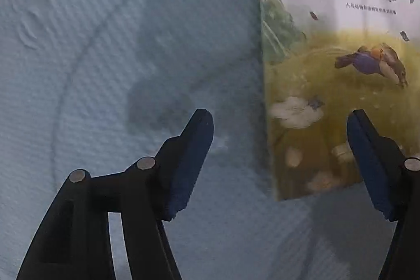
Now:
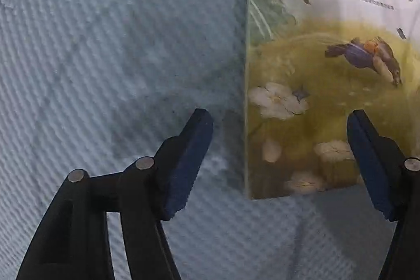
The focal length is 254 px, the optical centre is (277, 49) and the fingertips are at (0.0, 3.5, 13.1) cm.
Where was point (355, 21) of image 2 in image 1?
[360, 31]
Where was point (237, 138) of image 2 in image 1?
[263, 149]
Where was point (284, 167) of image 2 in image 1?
[305, 170]
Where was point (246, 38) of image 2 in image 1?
[263, 58]
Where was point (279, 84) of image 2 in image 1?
[296, 97]
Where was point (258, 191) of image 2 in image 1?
[285, 194]
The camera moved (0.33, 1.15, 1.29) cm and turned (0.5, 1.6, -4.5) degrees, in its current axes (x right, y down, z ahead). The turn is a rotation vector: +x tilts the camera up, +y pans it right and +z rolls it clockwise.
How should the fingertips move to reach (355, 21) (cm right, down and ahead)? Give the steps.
In image 1: (360, 31)
Lens distortion: small
With the camera's turn undone = (360, 31) rotated by (-0.5, -1.6, 4.5) degrees = (353, 40)
Shift in y = 40 - 21 = 19 px
Pixels from centre = 40 - 49 = -9 px
Depth = (focal length * move down - pixels from centre * move ahead) / shift = (254 * 1.15 - (-9) * 1.29) / 19 = (292.1 - (-11.61)) / 19 = 303.71 / 19 = 16.0 cm
Right of the camera: about 5.1 cm
Down from the camera: about -1.8 cm
From the fingertips = (right, down, depth) - fingertips = (5.1, -1.8, 16.0) - (0.0, 3.5, 13.1) = (5.1, -5.3, 2.9) cm
Between the fingers? no
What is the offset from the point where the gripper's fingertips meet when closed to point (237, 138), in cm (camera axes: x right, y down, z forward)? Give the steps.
In image 1: (263, 149)
Lens distortion: too large to triangulate
Depth by eye: about 11.9 cm
Right of the camera: about -2.0 cm
Down from the camera: about 4.4 cm
From the fingertips = (right, down, depth) - fingertips = (-2.0, 4.4, 11.9) - (0.0, 3.5, 13.1) = (-2.0, 0.9, -1.2) cm
Between the fingers? yes
